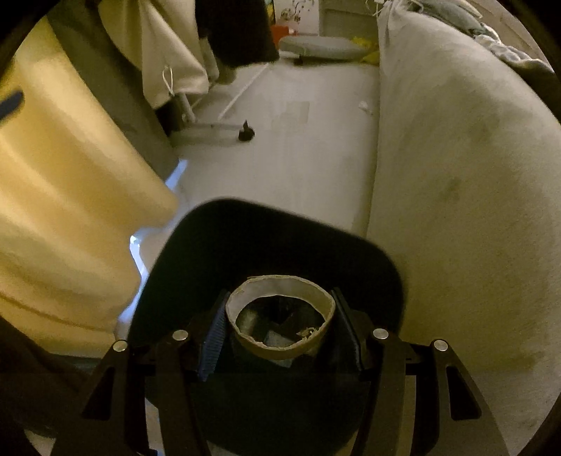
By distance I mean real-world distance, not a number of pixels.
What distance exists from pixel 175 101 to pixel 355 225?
62.6 centimetres

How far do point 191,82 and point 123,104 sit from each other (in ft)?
0.644

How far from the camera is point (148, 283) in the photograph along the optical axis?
0.166m

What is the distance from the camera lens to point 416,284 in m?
0.145

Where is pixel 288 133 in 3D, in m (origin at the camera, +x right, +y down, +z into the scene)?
(0.024, -0.315, 0.609)

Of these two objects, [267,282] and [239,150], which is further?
[239,150]

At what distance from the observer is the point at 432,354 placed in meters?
0.054

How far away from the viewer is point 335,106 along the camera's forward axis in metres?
0.656

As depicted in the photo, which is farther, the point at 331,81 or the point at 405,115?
the point at 331,81

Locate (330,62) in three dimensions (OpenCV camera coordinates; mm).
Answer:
(259, -892, 821)

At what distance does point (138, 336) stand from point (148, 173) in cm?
42.5

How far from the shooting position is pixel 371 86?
2.346ft

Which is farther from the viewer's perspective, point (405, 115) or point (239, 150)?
point (239, 150)

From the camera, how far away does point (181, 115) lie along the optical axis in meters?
0.565

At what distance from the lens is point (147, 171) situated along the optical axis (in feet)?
1.429

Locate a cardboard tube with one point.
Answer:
(280, 315)

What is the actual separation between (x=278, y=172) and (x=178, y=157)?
12.85 inches

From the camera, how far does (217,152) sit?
0.602 m
